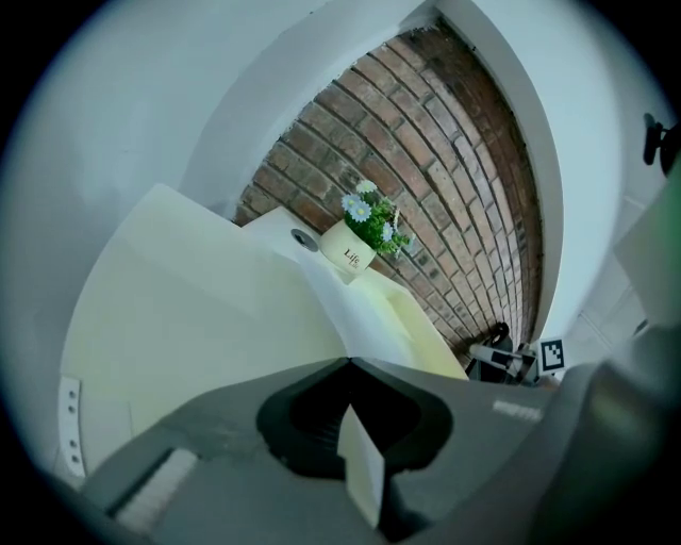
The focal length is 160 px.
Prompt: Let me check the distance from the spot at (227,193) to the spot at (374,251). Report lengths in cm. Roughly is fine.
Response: 35 centimeters

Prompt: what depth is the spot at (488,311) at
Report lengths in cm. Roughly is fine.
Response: 67 centimeters

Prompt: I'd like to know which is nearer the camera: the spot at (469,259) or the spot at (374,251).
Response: the spot at (374,251)

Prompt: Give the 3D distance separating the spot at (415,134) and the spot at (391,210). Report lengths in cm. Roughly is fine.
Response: 20 centimeters

